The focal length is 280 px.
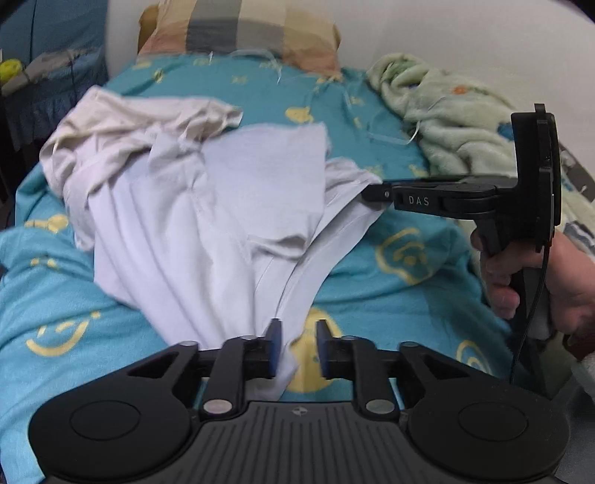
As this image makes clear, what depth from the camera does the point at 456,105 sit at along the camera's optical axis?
45.5 cm

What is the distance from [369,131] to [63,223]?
0.593 meters

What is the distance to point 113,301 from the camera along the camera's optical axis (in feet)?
0.593

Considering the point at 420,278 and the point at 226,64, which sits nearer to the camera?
the point at 420,278

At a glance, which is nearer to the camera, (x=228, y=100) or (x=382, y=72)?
(x=228, y=100)

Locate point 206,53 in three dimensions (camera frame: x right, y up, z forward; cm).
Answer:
(-29.8, 65.7, 66.6)

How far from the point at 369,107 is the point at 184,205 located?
2.291 feet

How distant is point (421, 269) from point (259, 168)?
20.0 centimetres

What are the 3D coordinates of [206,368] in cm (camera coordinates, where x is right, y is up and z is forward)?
(-3.4, -3.9, 9.0)

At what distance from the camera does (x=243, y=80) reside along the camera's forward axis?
1.835ft

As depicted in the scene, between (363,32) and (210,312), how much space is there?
1497mm

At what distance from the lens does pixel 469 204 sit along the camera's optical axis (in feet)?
0.550

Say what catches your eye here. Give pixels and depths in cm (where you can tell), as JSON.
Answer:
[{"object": "cream garment", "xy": [122, 119]}, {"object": "pale white garment", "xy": [223, 194]}, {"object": "teal sheet", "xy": [409, 261], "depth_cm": 27.8}]

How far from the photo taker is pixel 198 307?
15.3cm

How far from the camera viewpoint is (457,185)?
189 millimetres

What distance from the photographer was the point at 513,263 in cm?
16.8

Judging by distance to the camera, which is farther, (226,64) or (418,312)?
(226,64)

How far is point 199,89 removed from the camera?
1.578 feet
